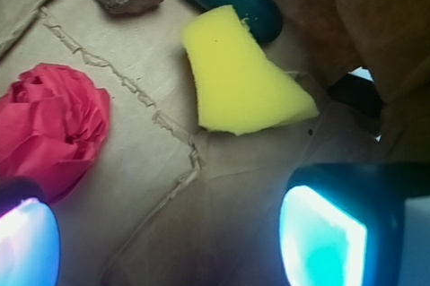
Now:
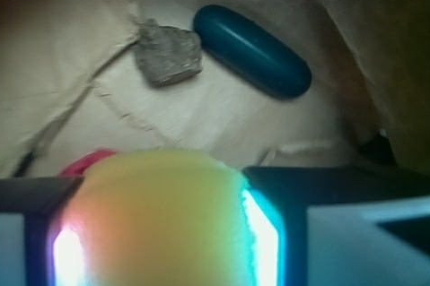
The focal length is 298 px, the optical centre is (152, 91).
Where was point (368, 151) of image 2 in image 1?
[338, 94]
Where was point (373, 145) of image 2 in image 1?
[343, 86]
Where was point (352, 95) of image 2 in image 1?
[320, 33]
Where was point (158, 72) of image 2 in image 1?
out of view
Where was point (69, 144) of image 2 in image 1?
[11, 82]
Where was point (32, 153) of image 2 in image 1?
out of view
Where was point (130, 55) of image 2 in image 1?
out of view
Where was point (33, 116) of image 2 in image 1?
out of view
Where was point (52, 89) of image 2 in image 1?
out of view
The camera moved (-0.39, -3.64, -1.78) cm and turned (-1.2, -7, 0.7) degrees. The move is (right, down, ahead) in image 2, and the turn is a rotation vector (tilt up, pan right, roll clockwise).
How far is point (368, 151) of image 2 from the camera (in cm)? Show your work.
Match in image 1: (338, 94)
Lens distortion: too large to triangulate
Depth by eye ≈ 15.9 cm
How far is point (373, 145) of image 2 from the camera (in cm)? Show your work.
Match in image 1: (343, 86)
Lens distortion: too large to triangulate
Depth by eye ≈ 15.6 cm
